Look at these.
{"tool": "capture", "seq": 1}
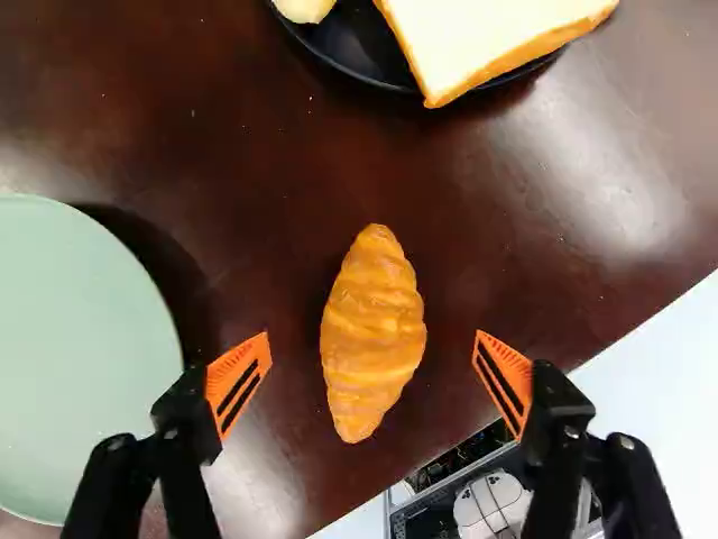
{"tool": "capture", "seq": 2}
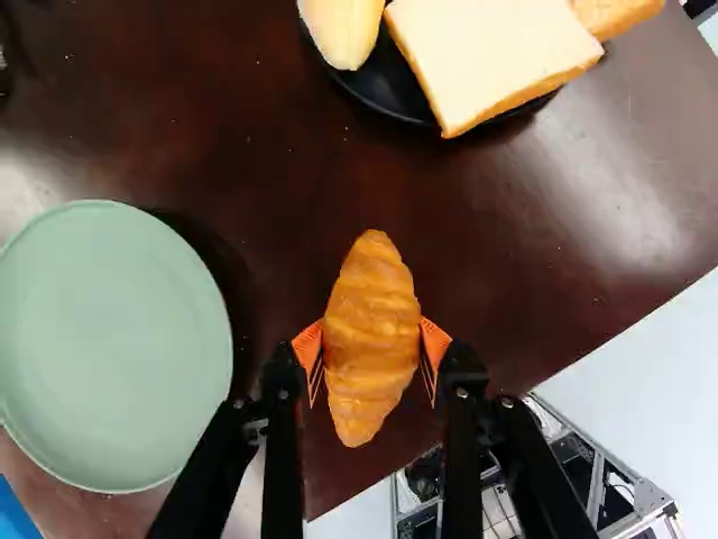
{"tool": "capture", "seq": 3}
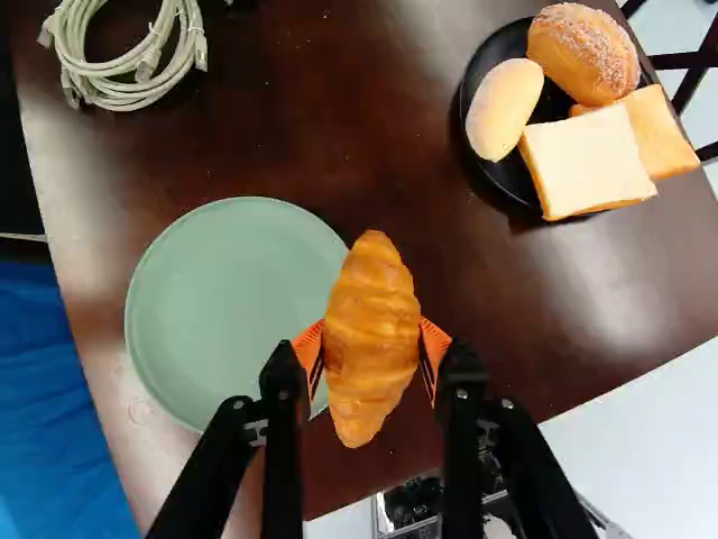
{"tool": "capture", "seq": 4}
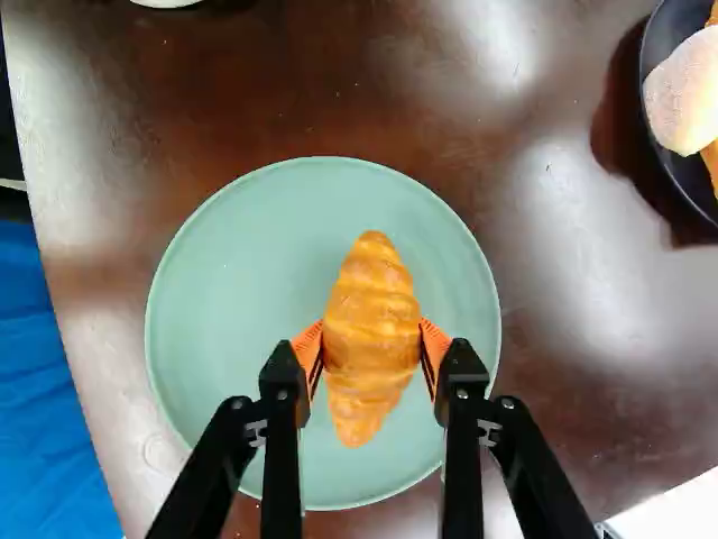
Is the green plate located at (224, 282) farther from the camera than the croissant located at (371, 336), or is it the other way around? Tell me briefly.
The green plate is further.
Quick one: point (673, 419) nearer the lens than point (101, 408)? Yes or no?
No
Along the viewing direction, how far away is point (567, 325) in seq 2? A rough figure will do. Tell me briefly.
0.22 m.
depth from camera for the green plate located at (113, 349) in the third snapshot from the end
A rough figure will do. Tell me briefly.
That's 0.24 m.
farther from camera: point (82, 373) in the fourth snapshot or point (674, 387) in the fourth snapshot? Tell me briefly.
Point (674, 387) in the fourth snapshot is farther.
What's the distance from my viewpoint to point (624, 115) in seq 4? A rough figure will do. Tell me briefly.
I'd estimate 0.23 m.
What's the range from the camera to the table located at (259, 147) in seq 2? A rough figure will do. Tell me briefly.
Maybe 0.23 m.
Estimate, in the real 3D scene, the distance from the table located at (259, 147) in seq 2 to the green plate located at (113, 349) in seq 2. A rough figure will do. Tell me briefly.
They're about 0.22 m apart.
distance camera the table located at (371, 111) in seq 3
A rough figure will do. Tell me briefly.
Roughly 0.32 m from the viewpoint.
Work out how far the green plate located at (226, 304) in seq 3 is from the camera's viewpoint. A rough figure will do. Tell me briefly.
Estimated at 0.30 m.
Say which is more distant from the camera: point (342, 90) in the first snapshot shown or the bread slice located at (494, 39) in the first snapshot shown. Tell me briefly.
I'd go with point (342, 90) in the first snapshot shown.
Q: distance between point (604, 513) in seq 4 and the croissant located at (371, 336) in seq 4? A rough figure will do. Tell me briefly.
I'd say 0.28 m.
